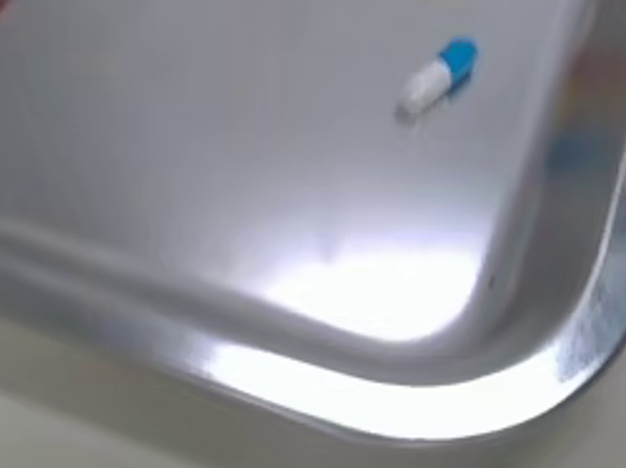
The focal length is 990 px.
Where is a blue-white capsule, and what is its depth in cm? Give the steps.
Pixel: (449, 71)
Endpoints: (401, 113), (475, 45)
Span in pixels = √((475 - 401)² + (113 - 45)²) = 100 px
Real span ≈ 2.4 cm
Depth = focal length × real span / span in pixels = 990 × 2.4 / 100 = 23.8 cm
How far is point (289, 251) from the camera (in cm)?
21.9
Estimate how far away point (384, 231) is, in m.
0.219
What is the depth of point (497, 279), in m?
0.210
